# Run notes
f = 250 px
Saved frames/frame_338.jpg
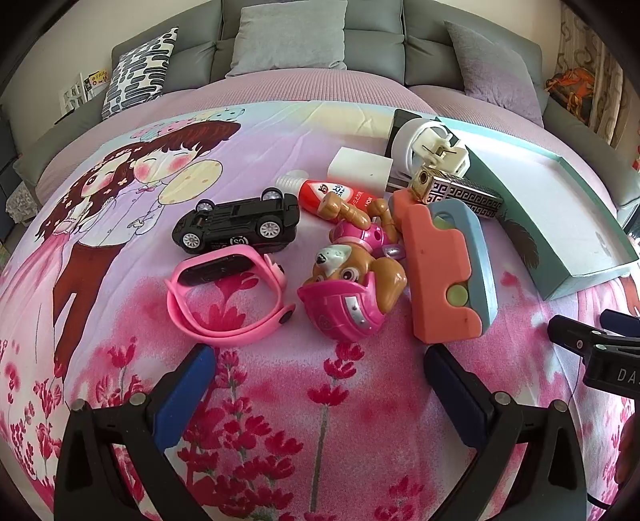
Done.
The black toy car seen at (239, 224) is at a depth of 121 mm.
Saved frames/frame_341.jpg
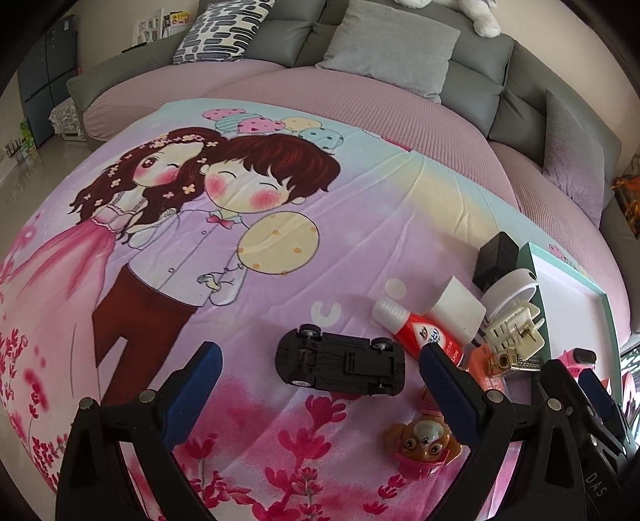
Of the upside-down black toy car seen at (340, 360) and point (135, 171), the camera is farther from point (135, 171).
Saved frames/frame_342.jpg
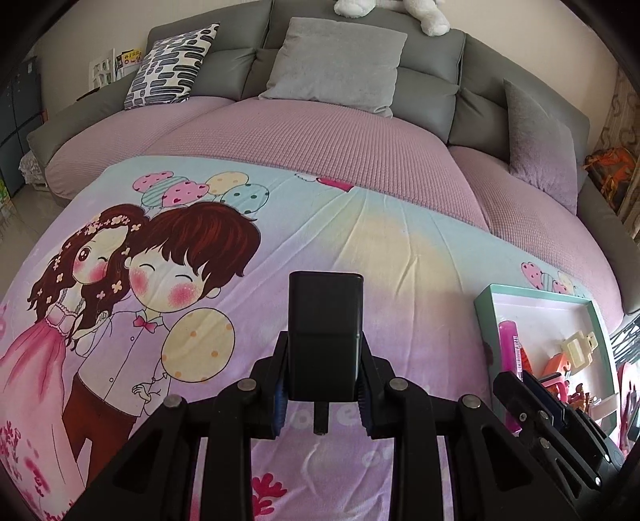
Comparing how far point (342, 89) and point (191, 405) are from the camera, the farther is point (342, 89).
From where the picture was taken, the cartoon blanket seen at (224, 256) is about 220 mm away.
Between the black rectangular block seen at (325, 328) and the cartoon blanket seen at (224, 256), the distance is 164 mm.
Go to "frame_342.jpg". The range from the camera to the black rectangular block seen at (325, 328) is 89 mm.
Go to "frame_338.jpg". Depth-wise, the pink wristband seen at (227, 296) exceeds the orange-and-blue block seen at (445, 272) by 21 mm.
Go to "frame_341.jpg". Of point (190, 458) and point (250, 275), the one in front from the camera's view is point (190, 458).
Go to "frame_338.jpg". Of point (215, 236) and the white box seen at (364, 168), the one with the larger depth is the white box seen at (364, 168).
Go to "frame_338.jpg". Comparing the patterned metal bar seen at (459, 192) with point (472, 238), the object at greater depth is the patterned metal bar seen at (459, 192).
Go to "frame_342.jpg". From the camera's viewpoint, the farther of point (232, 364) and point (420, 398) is point (232, 364).
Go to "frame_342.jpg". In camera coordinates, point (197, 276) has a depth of 204 mm.
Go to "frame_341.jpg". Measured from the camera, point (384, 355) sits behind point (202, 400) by 48 mm.
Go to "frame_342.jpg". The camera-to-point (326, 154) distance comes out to 383 mm.
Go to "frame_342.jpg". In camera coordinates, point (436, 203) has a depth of 362 mm.
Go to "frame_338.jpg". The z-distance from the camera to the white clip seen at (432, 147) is 135 mm.
